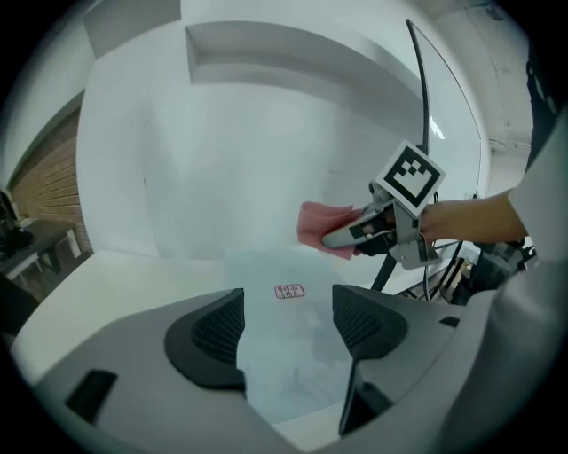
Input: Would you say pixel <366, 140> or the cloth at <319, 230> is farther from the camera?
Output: Pixel <366, 140>
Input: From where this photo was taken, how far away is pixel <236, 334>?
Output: 7.2 cm
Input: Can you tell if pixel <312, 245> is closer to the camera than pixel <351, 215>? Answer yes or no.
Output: No
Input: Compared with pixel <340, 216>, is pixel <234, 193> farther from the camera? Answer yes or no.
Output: Yes
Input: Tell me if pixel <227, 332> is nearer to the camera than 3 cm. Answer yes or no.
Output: No
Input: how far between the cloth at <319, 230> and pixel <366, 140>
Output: 57.5 cm
